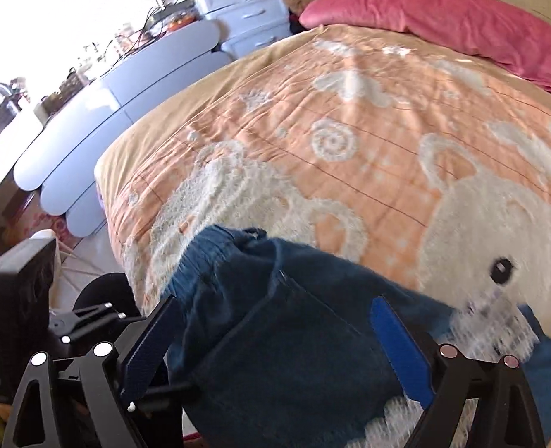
In camera coordinates, pixel (282, 303) has a depth of 153 mm.
In camera coordinates, pixel (429, 72) has a depth of 349 mm.
In camera coordinates, pixel (278, 39) has a depth of 1224 mm.
In camera coordinates, pixel (454, 95) has a depth of 300 mm.
In camera coordinates, pixel (399, 116) has a depth of 289 mm.
